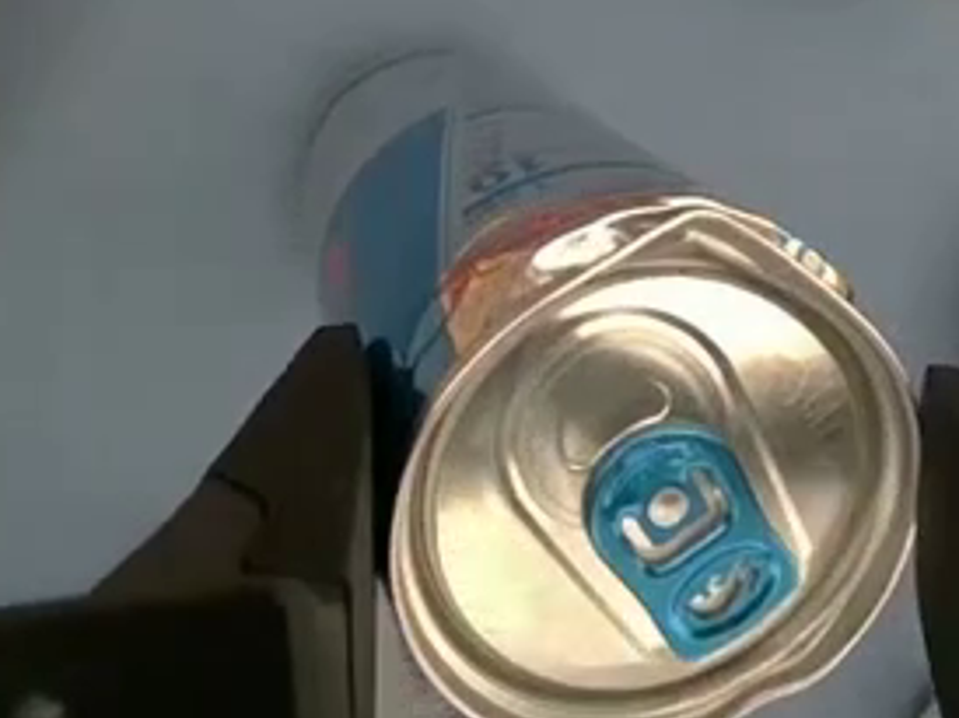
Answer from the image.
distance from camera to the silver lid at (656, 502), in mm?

102 millimeters or so.

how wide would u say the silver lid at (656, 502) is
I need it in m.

I'd put it at 0.049 meters.

